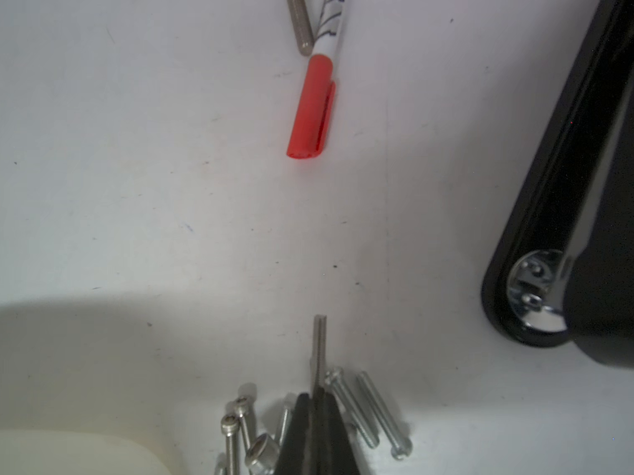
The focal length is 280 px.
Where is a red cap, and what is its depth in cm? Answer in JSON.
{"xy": [311, 120], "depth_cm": 12.1}
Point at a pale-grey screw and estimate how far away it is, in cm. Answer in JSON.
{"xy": [231, 424], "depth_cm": 12.3}
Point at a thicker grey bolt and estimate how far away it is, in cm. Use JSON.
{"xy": [337, 383], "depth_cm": 12.0}
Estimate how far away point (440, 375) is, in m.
0.12
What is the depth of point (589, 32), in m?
0.11
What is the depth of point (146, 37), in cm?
14.6
